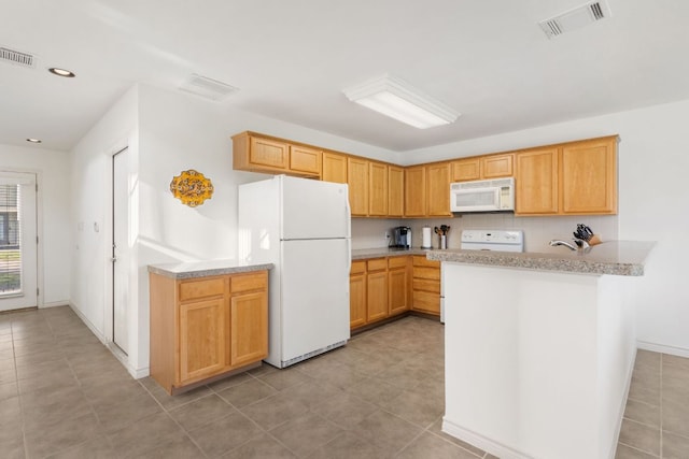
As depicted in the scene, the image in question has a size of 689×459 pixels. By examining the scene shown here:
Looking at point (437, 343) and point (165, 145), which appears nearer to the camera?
point (165, 145)

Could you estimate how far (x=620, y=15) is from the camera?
2.02 metres

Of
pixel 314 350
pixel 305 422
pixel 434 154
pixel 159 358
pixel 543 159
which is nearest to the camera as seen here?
pixel 305 422

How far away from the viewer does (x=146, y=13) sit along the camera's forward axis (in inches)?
78.4

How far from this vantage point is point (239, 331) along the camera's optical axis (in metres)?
2.93

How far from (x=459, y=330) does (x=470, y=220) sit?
3174mm

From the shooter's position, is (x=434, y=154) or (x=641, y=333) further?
(x=434, y=154)

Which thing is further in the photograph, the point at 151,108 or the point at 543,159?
the point at 543,159

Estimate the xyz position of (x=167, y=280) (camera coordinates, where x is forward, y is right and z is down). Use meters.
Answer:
(2.65, -1.38, 0.39)

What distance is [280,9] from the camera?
196cm

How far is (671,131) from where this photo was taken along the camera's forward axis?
11.4 ft

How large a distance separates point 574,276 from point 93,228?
5.12 m

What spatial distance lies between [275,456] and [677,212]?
14.1ft

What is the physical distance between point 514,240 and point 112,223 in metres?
4.78

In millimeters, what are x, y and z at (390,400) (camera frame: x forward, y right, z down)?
(2506, 336, 1258)

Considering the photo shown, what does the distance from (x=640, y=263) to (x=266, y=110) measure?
3367mm

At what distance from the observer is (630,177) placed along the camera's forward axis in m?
3.65

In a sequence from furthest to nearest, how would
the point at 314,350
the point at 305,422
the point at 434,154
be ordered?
the point at 434,154 → the point at 314,350 → the point at 305,422

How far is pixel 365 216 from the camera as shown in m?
4.78

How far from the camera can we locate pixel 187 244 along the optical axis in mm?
3191

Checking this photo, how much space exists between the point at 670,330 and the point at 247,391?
4.18 m

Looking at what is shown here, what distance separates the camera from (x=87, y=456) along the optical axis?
1921 millimetres

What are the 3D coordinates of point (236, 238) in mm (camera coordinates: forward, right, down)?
(3574, -1134, 90)
